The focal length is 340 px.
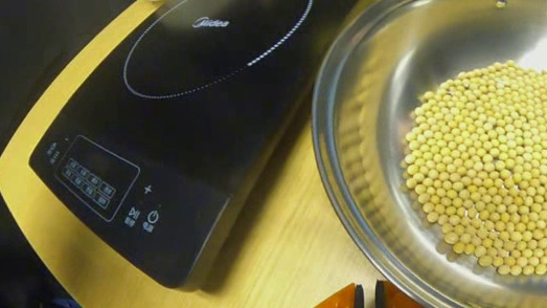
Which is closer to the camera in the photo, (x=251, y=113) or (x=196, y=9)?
(x=251, y=113)

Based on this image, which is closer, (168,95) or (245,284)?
(245,284)

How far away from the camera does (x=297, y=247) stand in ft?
0.681

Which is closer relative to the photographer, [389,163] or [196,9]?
[389,163]

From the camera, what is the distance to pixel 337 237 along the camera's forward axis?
7.96 inches

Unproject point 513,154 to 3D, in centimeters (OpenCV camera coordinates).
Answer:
(14.6, 0.1, 16.8)

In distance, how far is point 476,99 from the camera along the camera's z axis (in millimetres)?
198

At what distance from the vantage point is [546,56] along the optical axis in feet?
0.614

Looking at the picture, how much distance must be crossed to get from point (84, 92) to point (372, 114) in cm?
29.7

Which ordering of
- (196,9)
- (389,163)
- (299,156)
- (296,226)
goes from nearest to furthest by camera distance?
(389,163) → (296,226) → (299,156) → (196,9)

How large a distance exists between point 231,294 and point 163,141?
12.4 cm

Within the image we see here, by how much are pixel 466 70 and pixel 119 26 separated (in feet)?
1.813

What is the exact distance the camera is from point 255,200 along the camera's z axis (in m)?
0.237

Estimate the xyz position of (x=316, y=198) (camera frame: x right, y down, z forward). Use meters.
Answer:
(0.028, 0.034, 0.222)

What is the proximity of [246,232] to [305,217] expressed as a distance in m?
0.044

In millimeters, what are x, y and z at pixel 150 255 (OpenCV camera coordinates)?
(-76, 66, 182)

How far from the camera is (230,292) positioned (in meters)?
0.206

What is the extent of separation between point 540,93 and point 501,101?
3.5 centimetres

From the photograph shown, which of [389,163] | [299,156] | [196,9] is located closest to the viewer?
[389,163]

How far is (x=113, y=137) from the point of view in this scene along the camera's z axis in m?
0.253

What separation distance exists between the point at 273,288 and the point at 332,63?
16.0 centimetres

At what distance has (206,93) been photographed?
0.243 metres

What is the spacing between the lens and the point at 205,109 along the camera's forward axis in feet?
0.767
